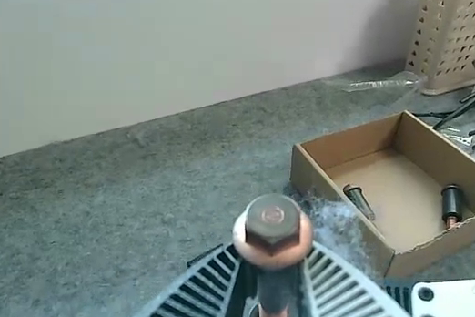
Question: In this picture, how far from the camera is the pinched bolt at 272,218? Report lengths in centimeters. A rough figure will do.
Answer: It's about 11cm away.

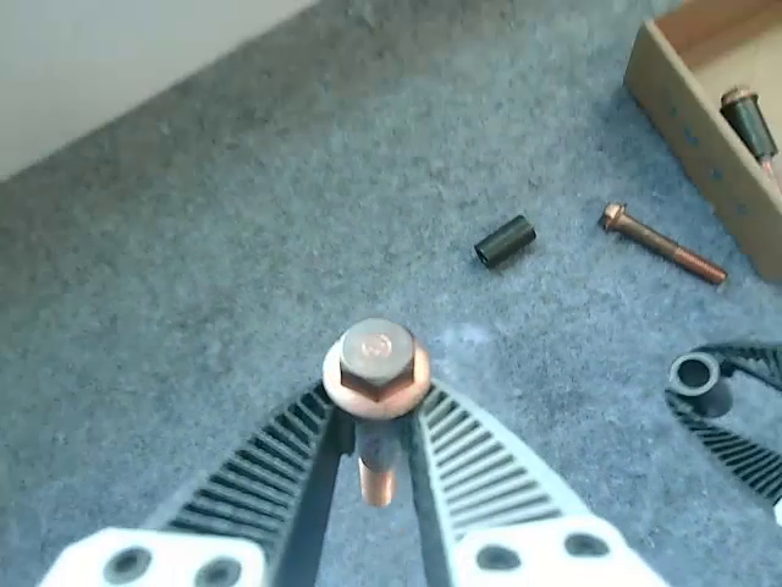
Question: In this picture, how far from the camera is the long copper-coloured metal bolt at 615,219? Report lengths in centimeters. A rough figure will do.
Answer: It's about 32cm away.

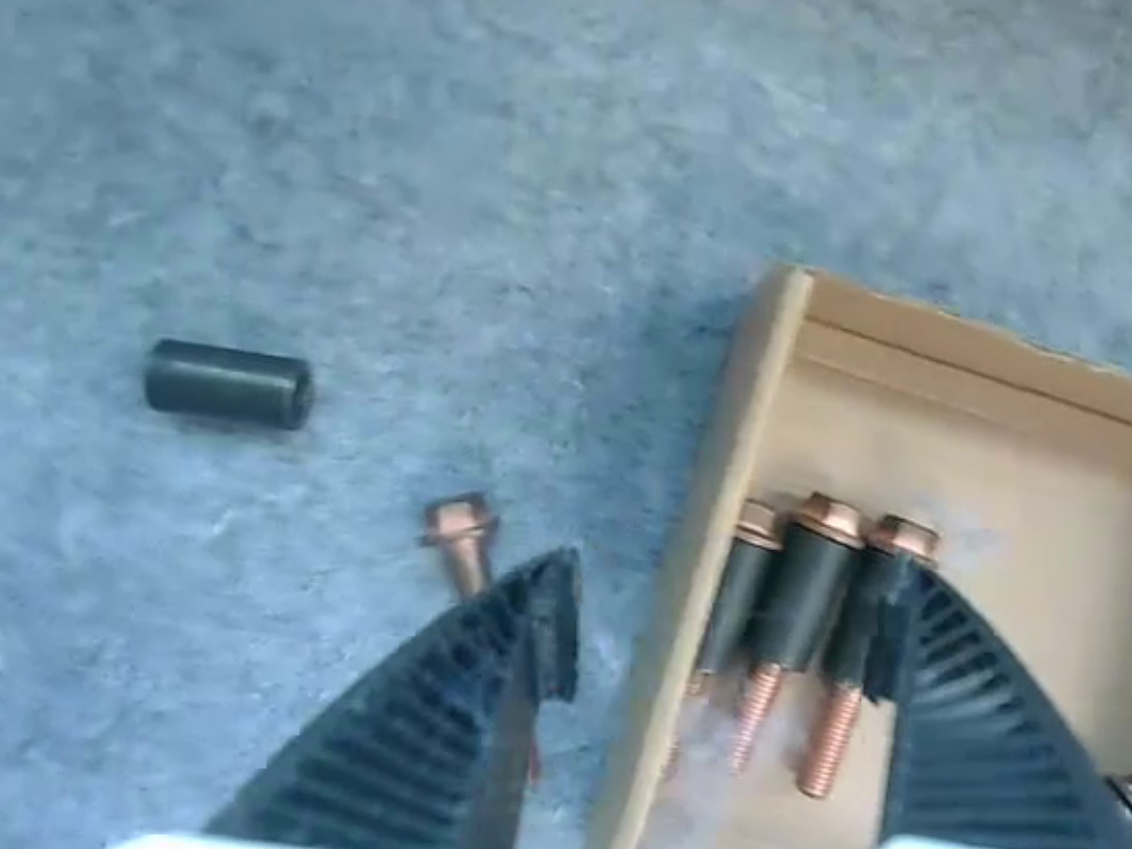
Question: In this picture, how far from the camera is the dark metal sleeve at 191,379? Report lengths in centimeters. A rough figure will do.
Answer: It's about 22cm away.

